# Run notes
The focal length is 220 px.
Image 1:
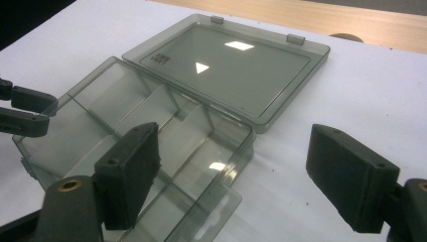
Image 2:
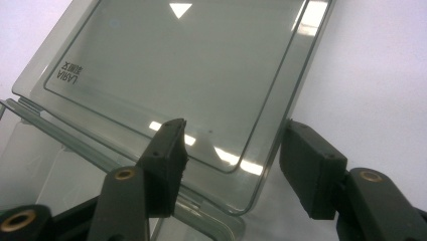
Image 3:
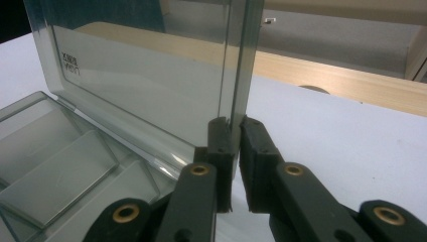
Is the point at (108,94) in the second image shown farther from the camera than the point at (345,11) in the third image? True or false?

false

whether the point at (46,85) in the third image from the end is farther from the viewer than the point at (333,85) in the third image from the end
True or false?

true

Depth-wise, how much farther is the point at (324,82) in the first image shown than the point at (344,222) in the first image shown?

6.8 cm

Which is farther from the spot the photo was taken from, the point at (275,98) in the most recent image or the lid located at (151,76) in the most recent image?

the point at (275,98) in the most recent image

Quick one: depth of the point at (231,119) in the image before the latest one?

12.7 cm

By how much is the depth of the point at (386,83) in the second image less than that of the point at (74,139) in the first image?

10.6 cm

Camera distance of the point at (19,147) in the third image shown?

15.7 cm

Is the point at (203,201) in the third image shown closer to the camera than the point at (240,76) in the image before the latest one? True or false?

true

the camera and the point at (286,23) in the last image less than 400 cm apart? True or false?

true

